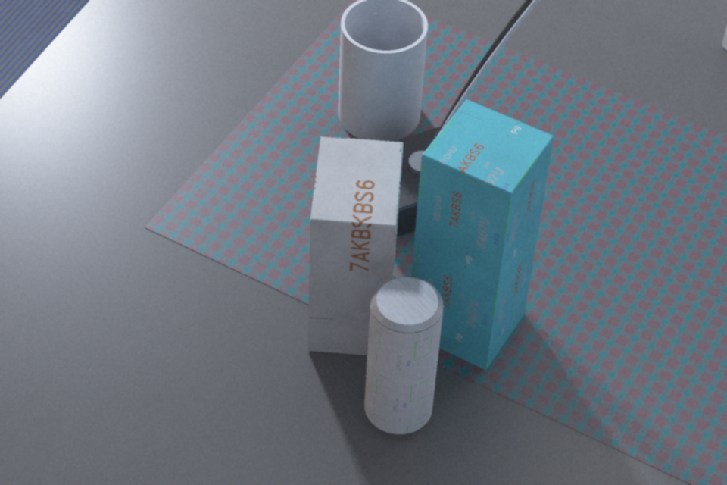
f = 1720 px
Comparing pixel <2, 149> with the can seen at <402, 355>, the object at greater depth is pixel <2, 149>.
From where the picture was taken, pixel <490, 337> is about 4.4 ft away.
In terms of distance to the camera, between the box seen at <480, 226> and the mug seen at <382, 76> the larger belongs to the mug.
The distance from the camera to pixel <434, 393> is 4.5 ft.
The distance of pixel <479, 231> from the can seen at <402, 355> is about 0.4 ft.
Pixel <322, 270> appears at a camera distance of 4.3 ft.
